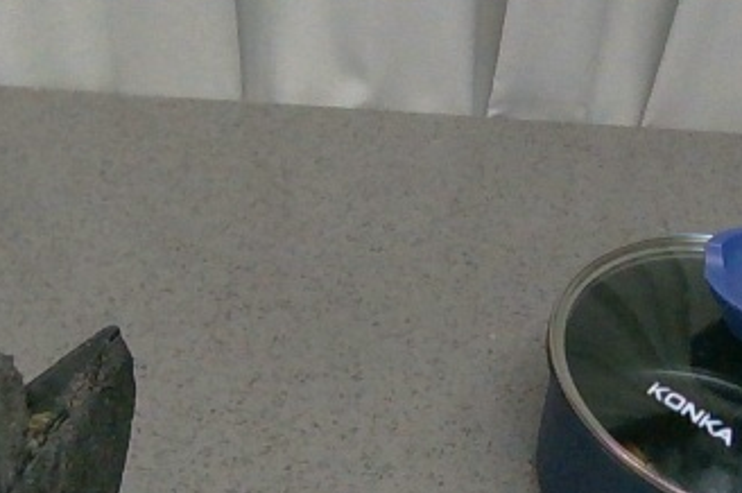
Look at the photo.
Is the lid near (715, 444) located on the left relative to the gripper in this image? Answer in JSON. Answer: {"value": false}
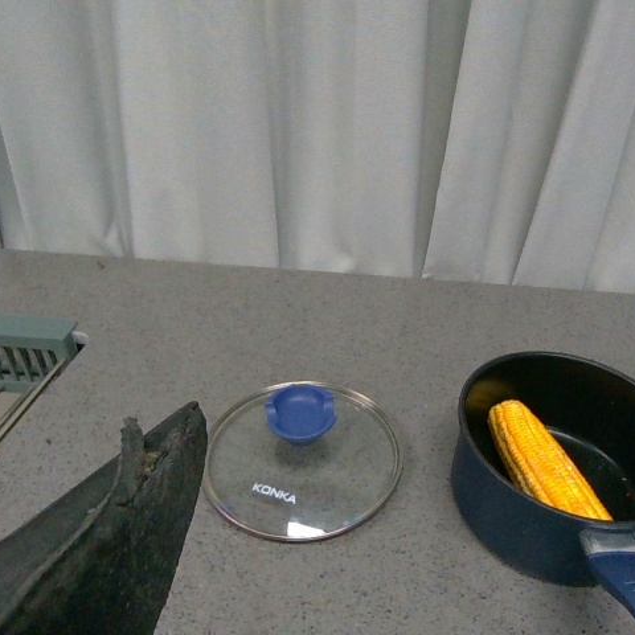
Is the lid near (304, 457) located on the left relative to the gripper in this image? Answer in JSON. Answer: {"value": true}
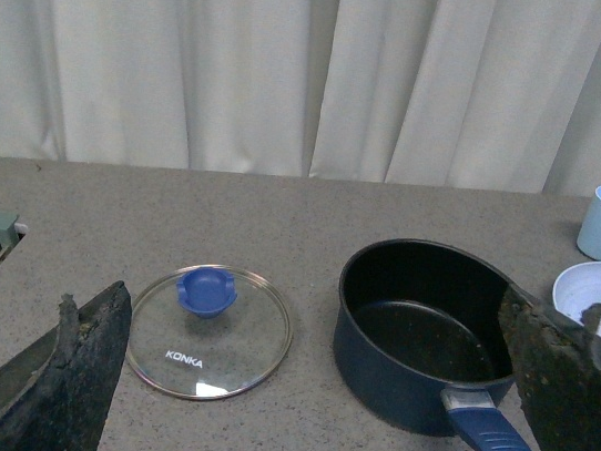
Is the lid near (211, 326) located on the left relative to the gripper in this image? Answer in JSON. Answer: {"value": true}
